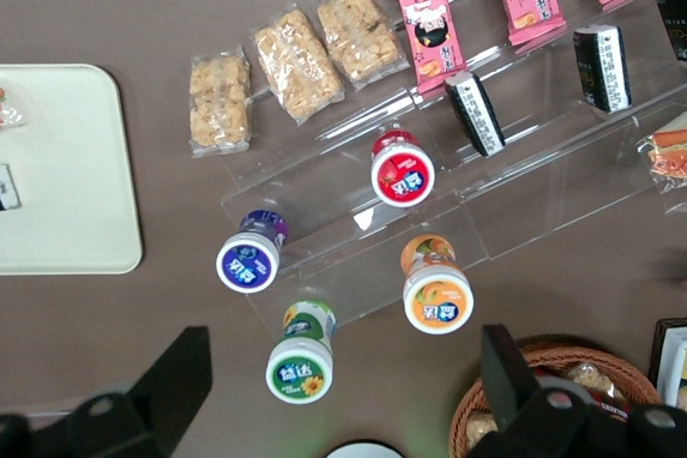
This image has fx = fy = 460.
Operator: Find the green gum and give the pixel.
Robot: (300, 368)
